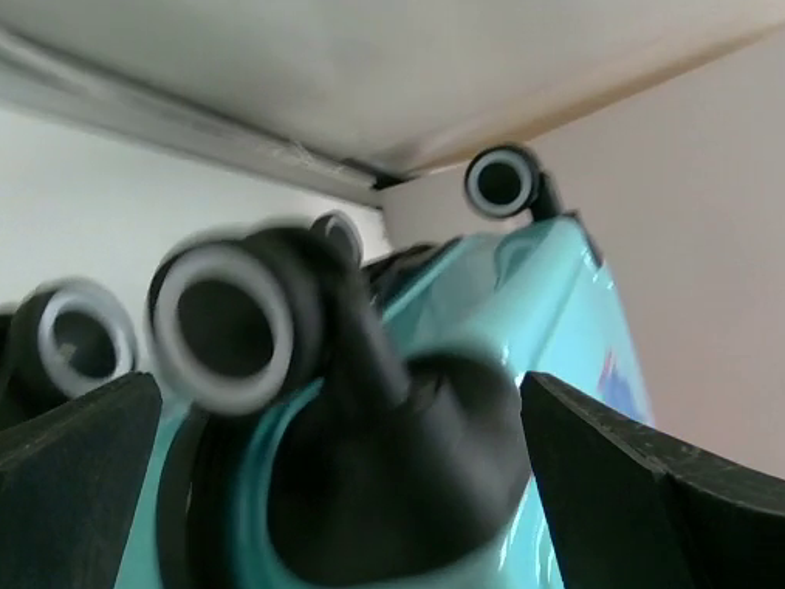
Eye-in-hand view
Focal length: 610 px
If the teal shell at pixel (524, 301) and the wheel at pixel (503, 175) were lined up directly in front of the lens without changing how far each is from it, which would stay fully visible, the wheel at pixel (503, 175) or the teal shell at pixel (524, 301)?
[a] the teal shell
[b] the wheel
a
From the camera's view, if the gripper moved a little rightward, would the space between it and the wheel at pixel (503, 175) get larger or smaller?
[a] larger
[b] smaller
b
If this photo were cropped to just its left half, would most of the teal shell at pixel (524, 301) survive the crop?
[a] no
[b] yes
a
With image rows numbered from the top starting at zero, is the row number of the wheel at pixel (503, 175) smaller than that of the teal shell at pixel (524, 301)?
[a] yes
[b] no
a
